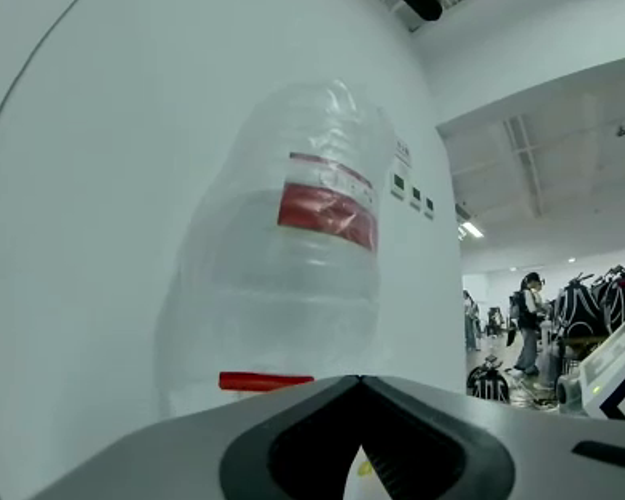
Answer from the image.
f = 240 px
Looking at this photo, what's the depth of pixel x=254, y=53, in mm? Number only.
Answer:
534
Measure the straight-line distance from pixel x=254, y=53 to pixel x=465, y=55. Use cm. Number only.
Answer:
181.9
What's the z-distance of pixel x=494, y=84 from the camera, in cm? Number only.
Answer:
111.6
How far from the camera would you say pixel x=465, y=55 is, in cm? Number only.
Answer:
132.7
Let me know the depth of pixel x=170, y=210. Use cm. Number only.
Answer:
40.4
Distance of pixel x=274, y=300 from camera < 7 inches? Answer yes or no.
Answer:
No
